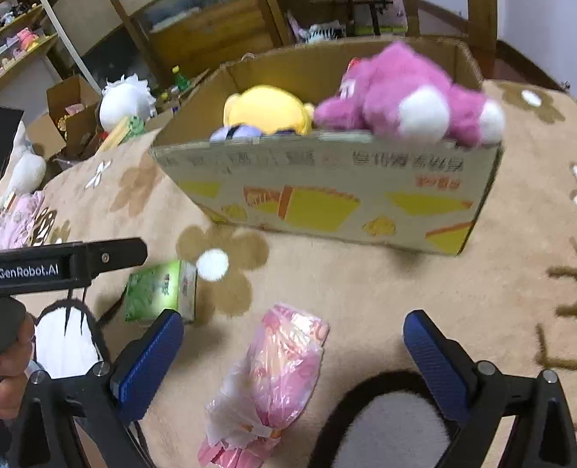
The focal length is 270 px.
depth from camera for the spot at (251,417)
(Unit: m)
Looking through the camera, the spot at (251,417) is about 0.142 metres away.
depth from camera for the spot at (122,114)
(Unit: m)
Looking through the camera, the spot at (122,114) is about 0.752 metres away.
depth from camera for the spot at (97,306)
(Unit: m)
Looking through the camera, the spot at (97,306) is about 0.260 metres away.
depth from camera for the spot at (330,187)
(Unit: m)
Looking through the camera, the spot at (330,187) is about 0.158 metres away.
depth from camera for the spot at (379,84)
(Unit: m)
Looking through the camera, the spot at (379,84) is about 0.099 metres away.
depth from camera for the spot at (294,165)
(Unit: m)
Looking through the camera, the spot at (294,165) is about 0.150 metres away.
